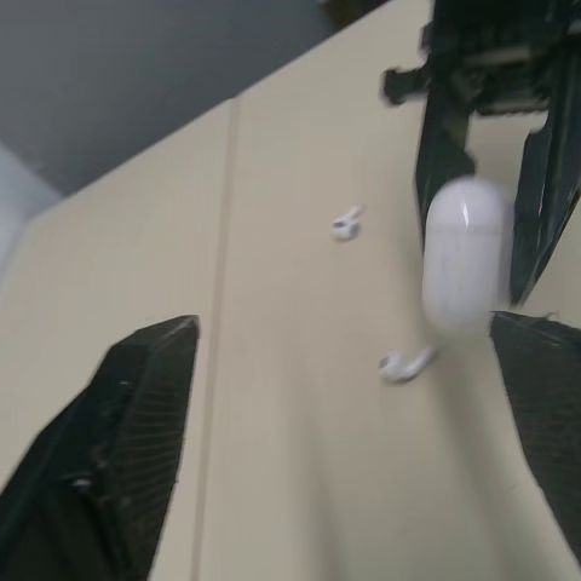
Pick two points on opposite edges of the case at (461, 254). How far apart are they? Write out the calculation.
Physical size: about 2.4 cm
Endpoints: (423, 252), (510, 258)
Size in the image = sqrt((510 - 423)^2 + (258 - 252)^2) = 87 px
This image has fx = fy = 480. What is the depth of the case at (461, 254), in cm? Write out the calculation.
Depth = focal length * physical size / size in the image = 480 * 2.4 / 87 = 13.2 cm
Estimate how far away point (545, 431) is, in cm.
8.0
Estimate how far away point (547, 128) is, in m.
0.132
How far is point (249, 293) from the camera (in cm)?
34.2
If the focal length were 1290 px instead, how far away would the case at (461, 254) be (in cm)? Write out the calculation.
Depth = focal length * physical size / size in the image = 1290 * 2.4 / 87 = 35.6 cm
